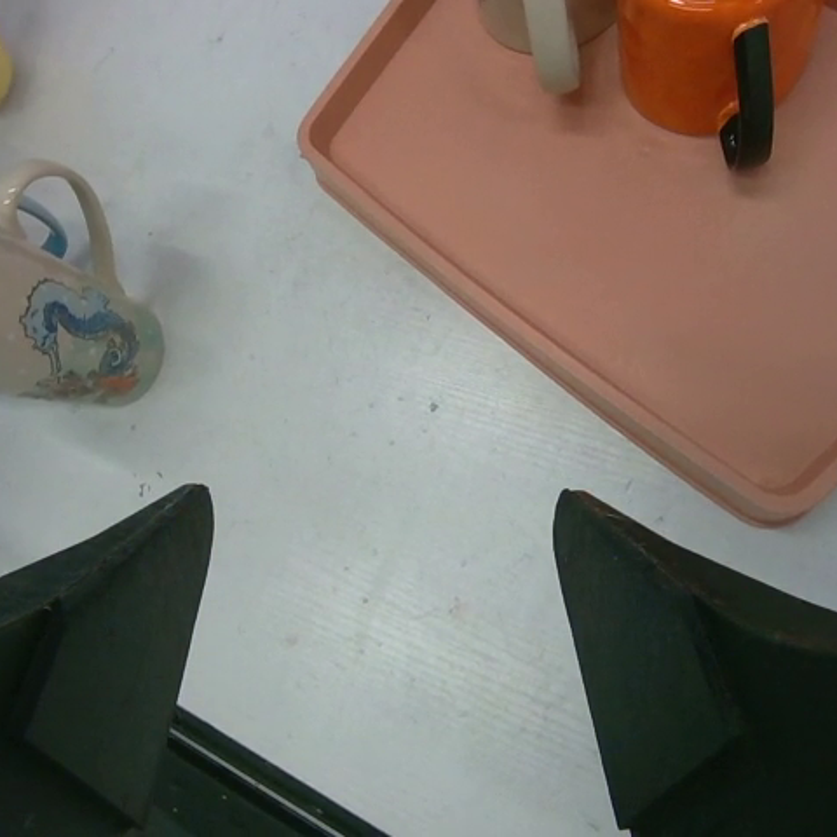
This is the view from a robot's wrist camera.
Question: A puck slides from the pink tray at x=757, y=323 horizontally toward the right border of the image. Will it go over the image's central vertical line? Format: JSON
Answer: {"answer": "no"}

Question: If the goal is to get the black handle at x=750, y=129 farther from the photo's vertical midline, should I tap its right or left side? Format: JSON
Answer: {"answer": "left"}

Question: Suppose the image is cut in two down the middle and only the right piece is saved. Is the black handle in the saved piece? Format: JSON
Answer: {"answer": "yes"}

